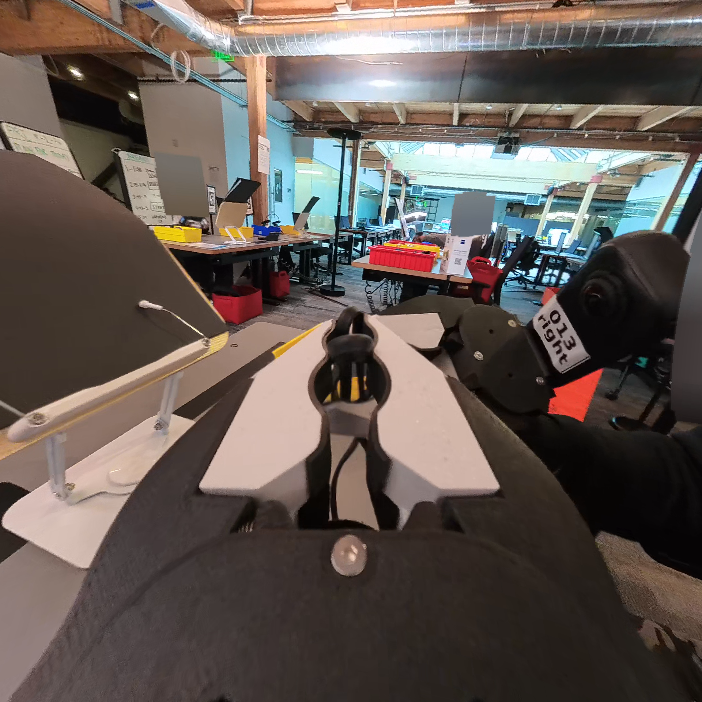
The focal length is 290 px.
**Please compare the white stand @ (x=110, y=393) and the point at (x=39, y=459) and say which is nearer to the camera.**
The white stand @ (x=110, y=393).

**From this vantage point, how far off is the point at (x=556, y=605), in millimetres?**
Approx. 44 mm.

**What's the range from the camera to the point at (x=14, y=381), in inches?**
Approx. 10.3 in.

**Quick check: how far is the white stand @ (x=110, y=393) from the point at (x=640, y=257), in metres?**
Approx. 0.414 m.

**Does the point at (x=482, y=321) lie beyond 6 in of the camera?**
Yes.

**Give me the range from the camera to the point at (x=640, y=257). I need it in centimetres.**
Approx. 11.7 cm.

